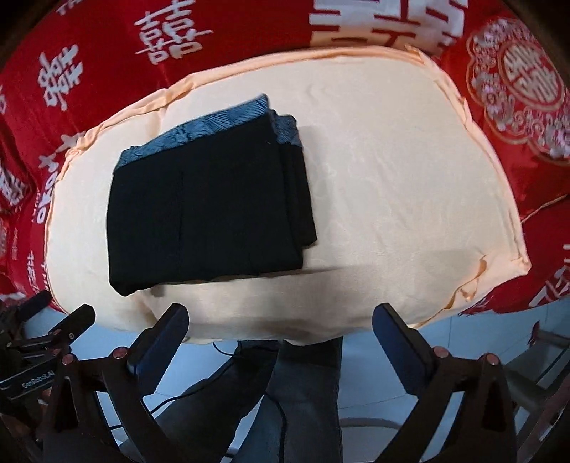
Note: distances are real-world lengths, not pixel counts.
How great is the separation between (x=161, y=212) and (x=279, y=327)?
22.2 cm

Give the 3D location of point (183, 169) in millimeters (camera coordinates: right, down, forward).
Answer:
(-111, -87, 229)

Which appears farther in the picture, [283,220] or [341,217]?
[341,217]

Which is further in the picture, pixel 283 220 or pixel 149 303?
pixel 149 303

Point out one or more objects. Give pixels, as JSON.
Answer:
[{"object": "red patterned cover", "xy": [107, 53]}]

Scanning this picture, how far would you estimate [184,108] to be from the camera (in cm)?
35.4

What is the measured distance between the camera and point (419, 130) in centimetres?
25.6

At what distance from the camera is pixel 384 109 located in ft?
0.881

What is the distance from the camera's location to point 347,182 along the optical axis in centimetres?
26.4

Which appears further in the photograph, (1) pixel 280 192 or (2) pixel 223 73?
(2) pixel 223 73

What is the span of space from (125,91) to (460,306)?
2.582 feet

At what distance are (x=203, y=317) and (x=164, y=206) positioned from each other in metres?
0.183

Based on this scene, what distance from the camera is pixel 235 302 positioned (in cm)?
29.9

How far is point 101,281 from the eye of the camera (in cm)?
33.5

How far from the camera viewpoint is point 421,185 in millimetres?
250

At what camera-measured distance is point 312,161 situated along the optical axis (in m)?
0.273

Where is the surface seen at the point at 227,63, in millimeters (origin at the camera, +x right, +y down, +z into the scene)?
(-106, -375, 333)

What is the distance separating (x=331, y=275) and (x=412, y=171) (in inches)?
7.25
